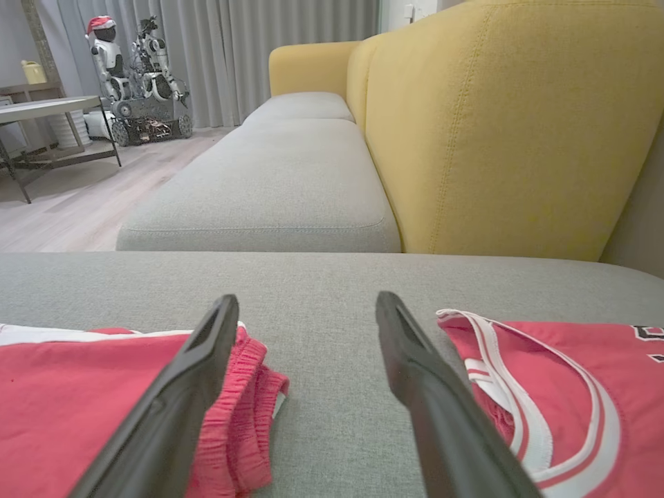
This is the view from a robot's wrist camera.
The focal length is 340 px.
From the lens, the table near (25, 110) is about five feet away.
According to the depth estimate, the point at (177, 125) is ten feet from the camera.
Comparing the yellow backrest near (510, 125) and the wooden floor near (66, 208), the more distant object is the wooden floor.
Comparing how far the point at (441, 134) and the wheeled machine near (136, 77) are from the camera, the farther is the wheeled machine near (136, 77).
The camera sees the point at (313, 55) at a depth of nine feet.
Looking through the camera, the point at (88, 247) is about four feet away.
